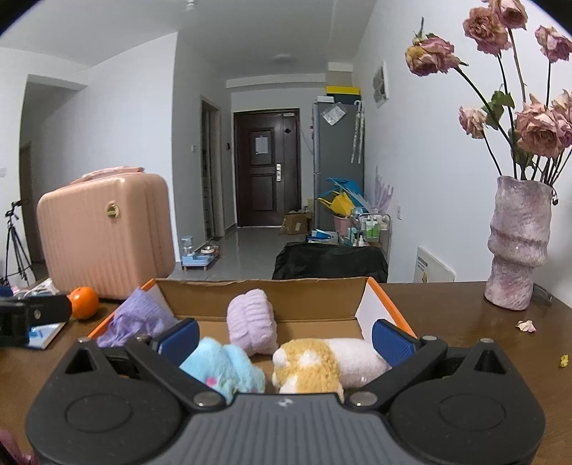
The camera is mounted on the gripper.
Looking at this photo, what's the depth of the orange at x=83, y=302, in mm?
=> Roughly 357 mm from the viewpoint.
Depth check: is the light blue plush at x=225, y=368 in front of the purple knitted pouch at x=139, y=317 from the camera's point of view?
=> yes
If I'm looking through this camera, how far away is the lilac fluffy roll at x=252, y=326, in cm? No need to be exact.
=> Maybe 30 cm.
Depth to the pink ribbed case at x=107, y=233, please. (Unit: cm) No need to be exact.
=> Around 38 cm.
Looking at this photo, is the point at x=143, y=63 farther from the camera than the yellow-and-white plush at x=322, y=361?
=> yes
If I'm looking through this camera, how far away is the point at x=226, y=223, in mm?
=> The camera is 4267 mm from the point at x=226, y=223.
